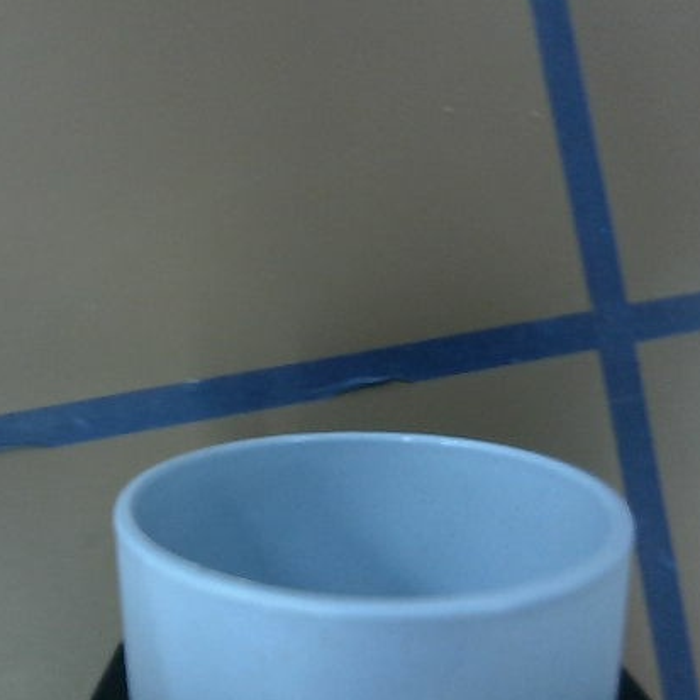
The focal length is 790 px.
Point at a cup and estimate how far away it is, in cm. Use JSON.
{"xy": [361, 609], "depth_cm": 11.1}
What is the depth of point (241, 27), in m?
0.190
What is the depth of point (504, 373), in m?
0.196
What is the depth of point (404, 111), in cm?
19.3
